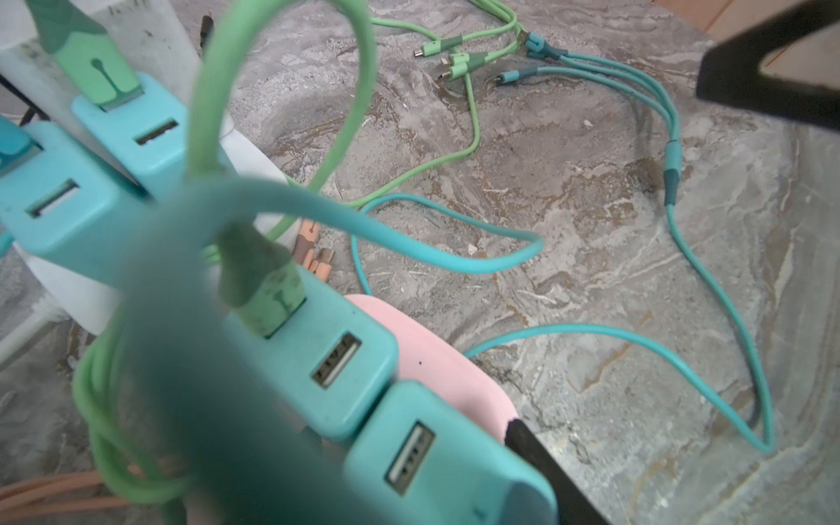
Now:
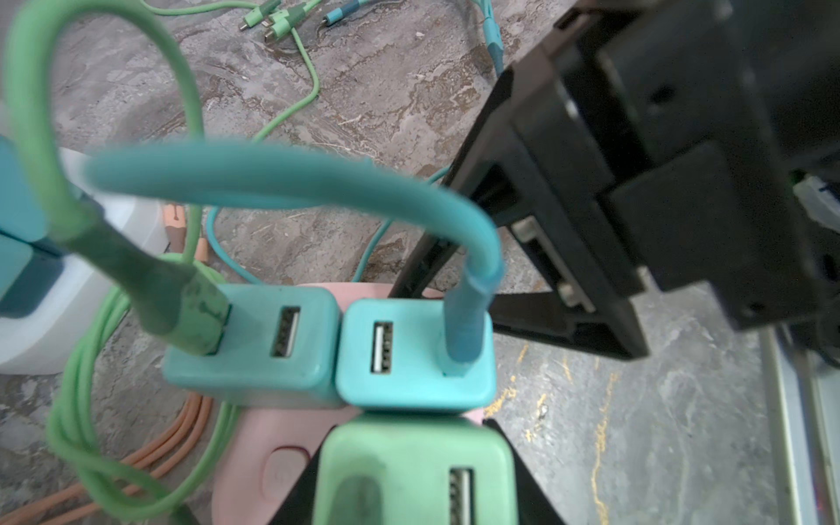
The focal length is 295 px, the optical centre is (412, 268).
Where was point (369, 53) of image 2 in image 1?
[531, 125]
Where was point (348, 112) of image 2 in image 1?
[496, 181]
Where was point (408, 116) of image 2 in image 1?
[556, 209]
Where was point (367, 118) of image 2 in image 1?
[513, 194]
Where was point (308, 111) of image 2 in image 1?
[457, 165]
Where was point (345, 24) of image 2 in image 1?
[515, 85]
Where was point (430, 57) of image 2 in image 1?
[593, 153]
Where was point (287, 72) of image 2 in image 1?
[446, 115]
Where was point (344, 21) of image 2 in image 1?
[516, 83]
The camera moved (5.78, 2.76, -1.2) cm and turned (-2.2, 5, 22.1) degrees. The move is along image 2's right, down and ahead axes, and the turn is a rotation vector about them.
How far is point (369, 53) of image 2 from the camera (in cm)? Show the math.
Same point in image 1: (531, 125)
Lens distortion: small, but non-square pixels can throw off triangulation
Estimated depth ~ 22.9 cm
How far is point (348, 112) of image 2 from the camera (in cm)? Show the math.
Same point in image 1: (496, 181)
Lens distortion: small, but non-square pixels can throw off triangulation
Estimated depth ~ 20.7 cm
